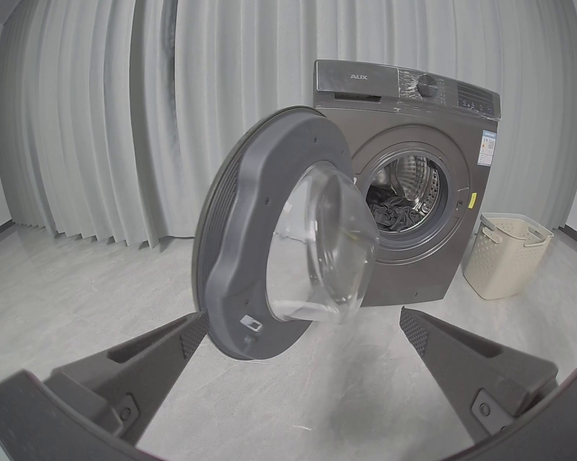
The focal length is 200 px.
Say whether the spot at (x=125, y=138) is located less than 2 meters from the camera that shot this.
Yes.
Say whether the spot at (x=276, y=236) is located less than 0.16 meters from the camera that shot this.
No.
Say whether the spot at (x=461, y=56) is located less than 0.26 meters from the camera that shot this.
No.
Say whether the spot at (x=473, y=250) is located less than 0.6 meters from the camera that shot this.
No.
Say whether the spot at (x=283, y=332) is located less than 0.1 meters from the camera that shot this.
No.
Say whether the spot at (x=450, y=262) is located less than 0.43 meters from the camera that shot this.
No.
